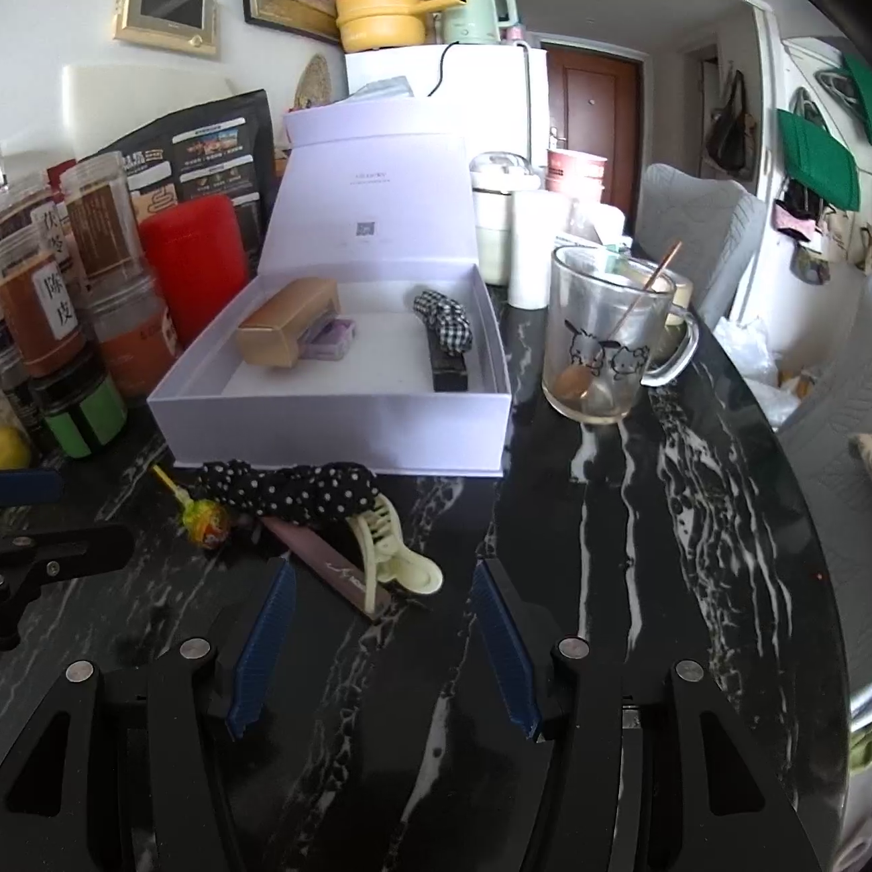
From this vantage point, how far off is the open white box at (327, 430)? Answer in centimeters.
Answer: approx. 23.2 cm
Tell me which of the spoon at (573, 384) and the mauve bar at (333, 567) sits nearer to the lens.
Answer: the mauve bar
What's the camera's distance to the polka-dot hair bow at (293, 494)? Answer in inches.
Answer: approx. 7.8 in
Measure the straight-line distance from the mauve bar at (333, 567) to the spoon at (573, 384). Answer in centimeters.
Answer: approx. 19.1 cm
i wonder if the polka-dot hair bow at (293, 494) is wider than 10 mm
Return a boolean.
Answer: true
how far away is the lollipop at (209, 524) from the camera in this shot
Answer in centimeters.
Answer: approx. 20.5 cm
